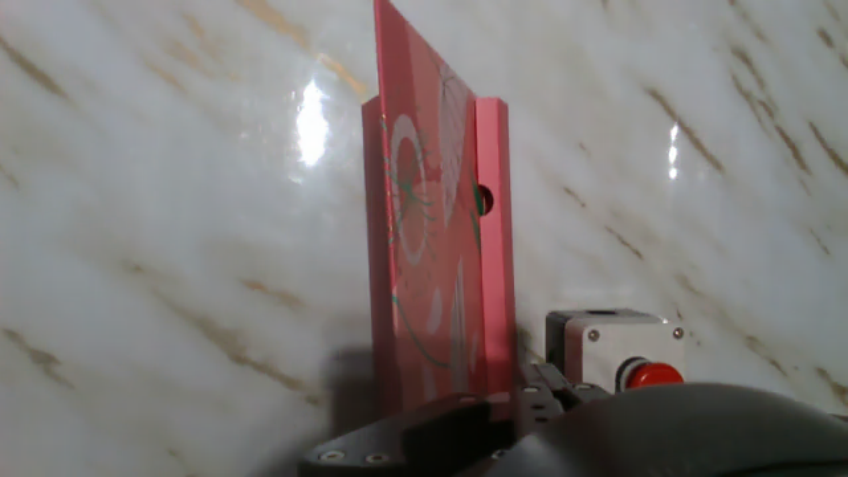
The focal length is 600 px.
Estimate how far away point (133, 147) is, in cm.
38.9
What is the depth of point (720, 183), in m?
0.464
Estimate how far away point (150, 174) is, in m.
0.392
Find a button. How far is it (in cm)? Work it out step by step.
Location: (655, 372)
Edges: (630, 377), (677, 371)
Size in the image = sqrt((677 - 630)^2 + (377 - 371)^2) = 47 px
Real size: about 2.7 cm
Distance from the camera = focal length * real size / size in the image = 600 * 2.7 / 47 = 34.5 cm
